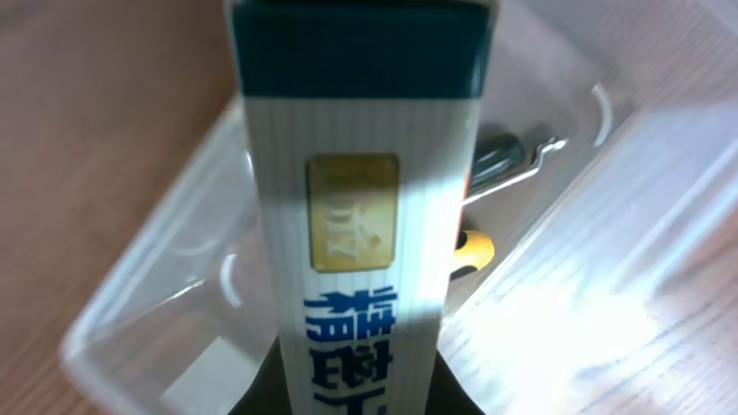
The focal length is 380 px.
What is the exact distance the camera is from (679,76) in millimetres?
240

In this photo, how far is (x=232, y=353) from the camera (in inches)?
11.05

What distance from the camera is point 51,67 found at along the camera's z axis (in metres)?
0.264

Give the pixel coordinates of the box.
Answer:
(354,231)

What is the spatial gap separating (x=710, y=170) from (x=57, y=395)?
50.7cm

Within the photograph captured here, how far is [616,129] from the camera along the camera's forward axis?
0.808 feet

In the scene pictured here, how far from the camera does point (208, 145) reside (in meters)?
0.264

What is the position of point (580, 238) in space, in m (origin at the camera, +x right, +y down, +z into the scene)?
(0.143, 0.020, 0.256)

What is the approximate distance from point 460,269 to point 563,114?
0.405 feet

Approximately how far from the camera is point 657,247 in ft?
0.831

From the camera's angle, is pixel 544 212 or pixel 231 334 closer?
pixel 544 212

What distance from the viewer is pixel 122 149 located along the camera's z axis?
0.879ft

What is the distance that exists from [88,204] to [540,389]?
0.358m

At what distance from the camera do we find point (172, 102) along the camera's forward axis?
26.2cm

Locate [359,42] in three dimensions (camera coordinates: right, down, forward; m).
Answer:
(-0.001, -0.019, 0.043)

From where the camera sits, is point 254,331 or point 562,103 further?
point 254,331

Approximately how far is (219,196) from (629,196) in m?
0.283
